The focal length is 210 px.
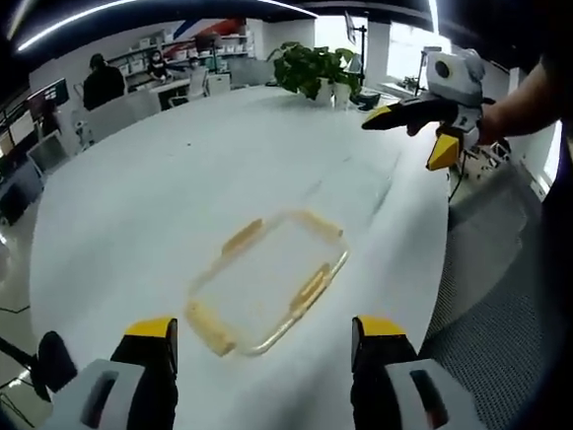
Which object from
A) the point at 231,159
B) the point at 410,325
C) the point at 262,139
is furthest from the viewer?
the point at 262,139

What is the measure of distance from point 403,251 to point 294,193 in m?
0.191

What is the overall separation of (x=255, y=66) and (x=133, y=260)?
10.281 feet

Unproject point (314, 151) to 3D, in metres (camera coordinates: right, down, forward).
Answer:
(0.063, -0.142, 0.452)

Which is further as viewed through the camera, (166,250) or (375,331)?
(166,250)

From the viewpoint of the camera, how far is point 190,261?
9.13 inches

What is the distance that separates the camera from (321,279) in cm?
19.6

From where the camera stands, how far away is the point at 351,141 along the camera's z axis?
515mm

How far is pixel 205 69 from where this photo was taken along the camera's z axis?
225.9cm

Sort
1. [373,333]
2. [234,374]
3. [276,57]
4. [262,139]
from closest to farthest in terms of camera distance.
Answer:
[373,333] → [234,374] → [262,139] → [276,57]

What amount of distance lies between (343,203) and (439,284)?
0.634ft

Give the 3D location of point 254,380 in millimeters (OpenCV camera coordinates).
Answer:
(-26, 147, 142)

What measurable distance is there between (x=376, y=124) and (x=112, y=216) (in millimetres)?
449

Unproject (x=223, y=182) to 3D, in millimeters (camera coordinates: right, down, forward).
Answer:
(-110, -57, 353)

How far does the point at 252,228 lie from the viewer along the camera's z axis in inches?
9.32

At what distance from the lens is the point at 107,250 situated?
0.229m

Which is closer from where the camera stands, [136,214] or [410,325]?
[410,325]

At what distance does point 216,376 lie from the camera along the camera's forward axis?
14.0cm

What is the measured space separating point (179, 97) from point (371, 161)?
2898mm

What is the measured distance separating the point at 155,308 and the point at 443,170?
69.5 cm

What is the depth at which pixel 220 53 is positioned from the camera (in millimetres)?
3657

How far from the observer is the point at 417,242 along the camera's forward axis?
10.59 inches

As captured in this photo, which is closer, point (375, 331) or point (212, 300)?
point (375, 331)
